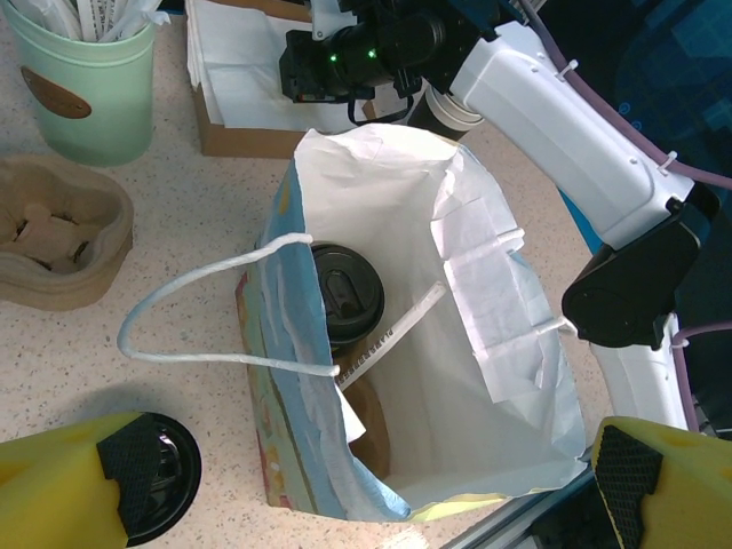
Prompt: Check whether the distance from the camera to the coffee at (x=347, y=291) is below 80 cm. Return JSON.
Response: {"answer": true}

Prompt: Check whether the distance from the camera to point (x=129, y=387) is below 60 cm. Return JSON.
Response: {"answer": true}

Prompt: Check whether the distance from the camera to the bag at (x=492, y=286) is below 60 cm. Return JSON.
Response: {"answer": true}

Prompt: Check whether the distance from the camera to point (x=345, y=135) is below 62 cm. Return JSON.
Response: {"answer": true}

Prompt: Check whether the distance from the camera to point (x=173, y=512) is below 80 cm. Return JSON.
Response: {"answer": true}

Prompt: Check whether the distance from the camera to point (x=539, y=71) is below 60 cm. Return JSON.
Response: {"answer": true}

